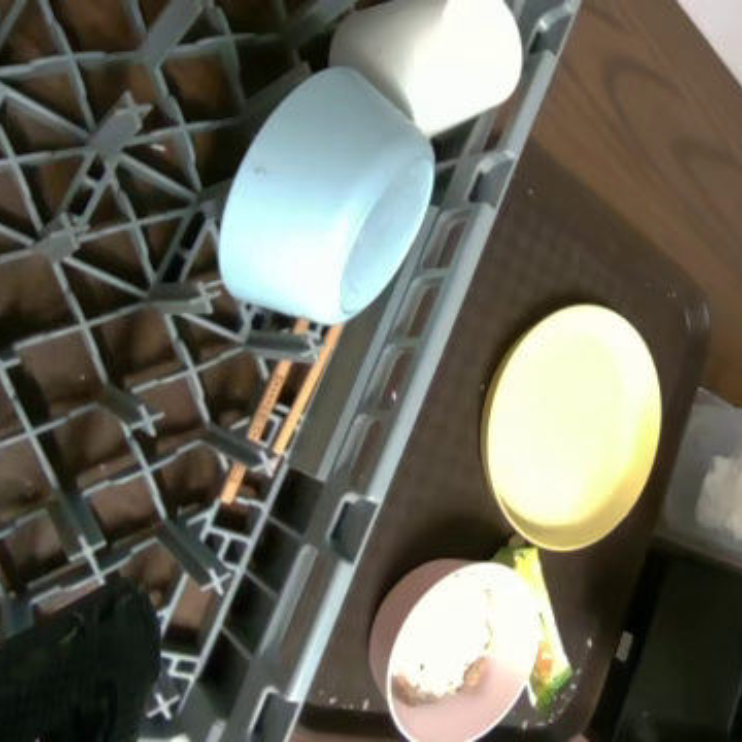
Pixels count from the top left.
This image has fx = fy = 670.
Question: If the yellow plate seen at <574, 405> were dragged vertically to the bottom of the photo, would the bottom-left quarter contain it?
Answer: no

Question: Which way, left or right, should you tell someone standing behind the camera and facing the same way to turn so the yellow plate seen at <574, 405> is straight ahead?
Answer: right

